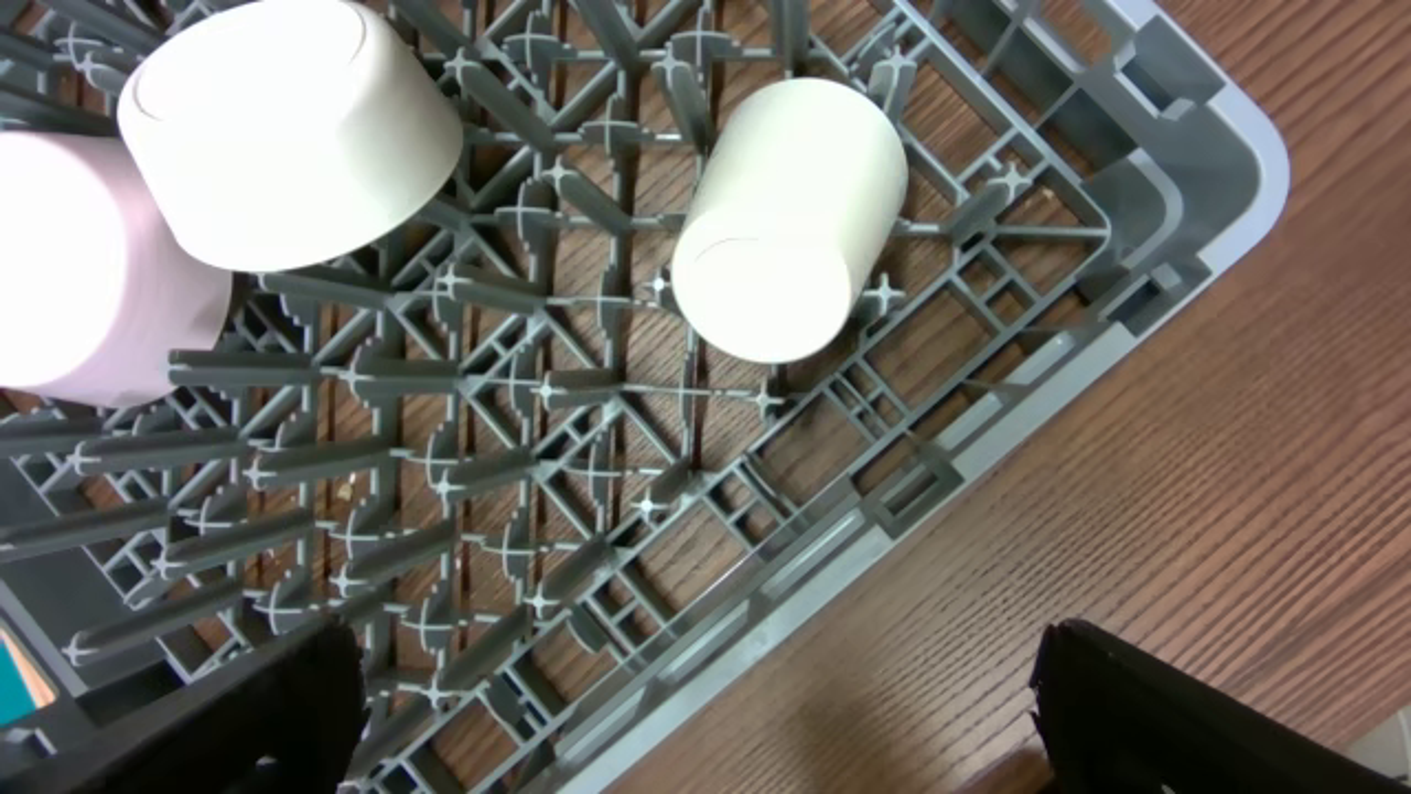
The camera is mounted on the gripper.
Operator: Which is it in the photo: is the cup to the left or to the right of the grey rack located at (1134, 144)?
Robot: Left
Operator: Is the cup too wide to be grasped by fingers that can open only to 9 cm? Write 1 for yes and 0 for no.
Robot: 0
